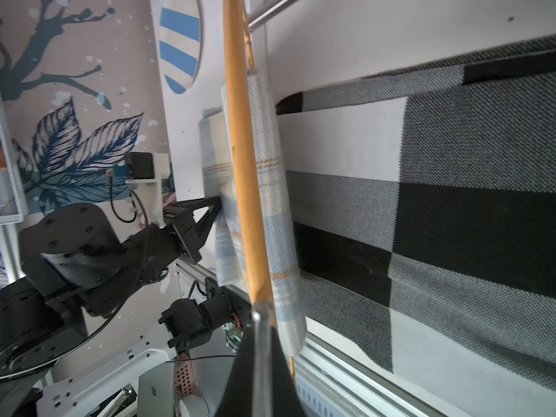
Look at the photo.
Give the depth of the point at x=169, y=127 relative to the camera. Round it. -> 62 centimeters
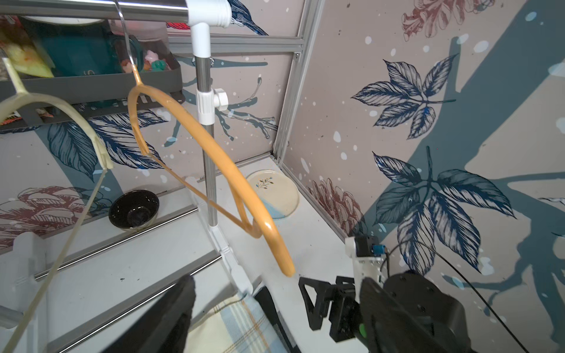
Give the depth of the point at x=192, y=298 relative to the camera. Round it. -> 9 centimeters
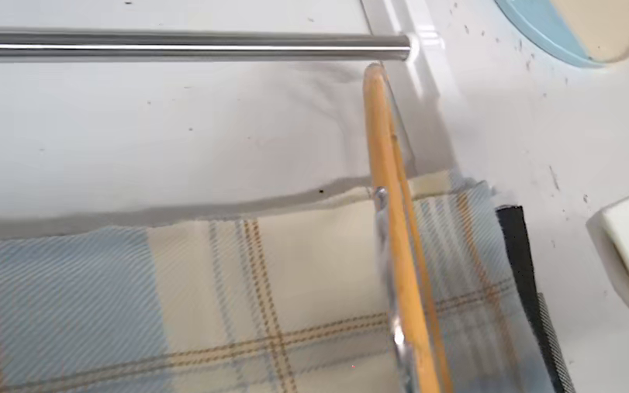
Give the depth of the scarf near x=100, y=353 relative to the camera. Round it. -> 25 centimeters
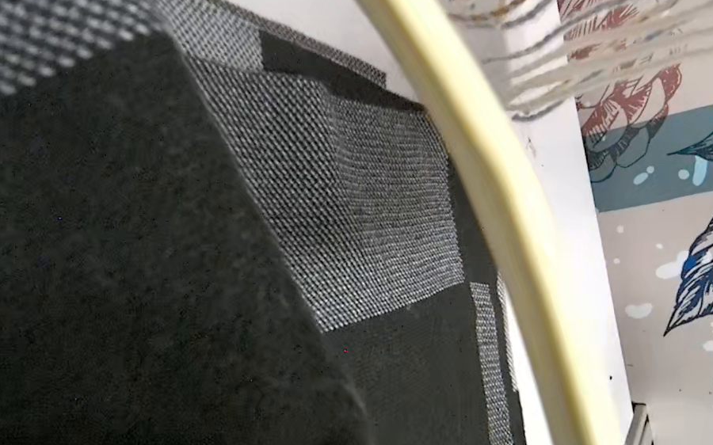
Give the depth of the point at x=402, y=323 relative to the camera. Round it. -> 21 centimeters
